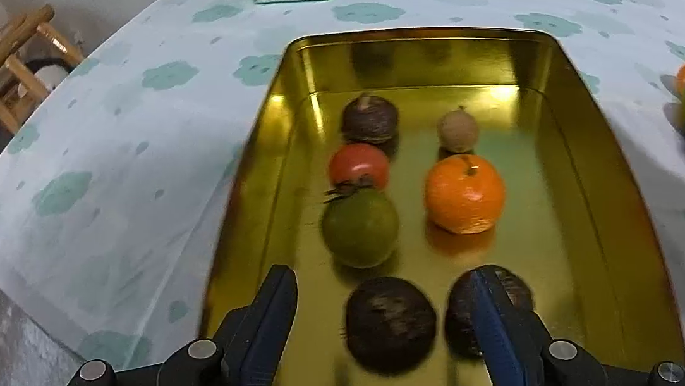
### Which side of the green tomato at pixel (359, 222) is the gold tin tray at pixel (573, 230) on in the image, left or right?
Right.

### in the image, relative to the red tomato at pixel (352, 162), is the gold tin tray at pixel (573, 230) left or right?
Right.

### For the gold tin tray at pixel (573, 230) to end up at the dark brown fruit at pixel (390, 319), does it shift right or left?
Left.

### Hey, can you tell me if the green tomato at pixel (359, 222) is narrower than 6 cm?
Yes.

### If the robot picked up the dark brown fruit at pixel (390, 319) and carried it over to the gold tin tray at pixel (573, 230), would it move up or down in the image?
Up.

### If someone slid the dark brown fruit at pixel (390, 319) over to the red tomato at pixel (352, 162), would it travel up or down in the frame?
Up.

### The direction from the red tomato at pixel (352, 162) to the green tomato at pixel (359, 222) in the image: down or up?
Down.

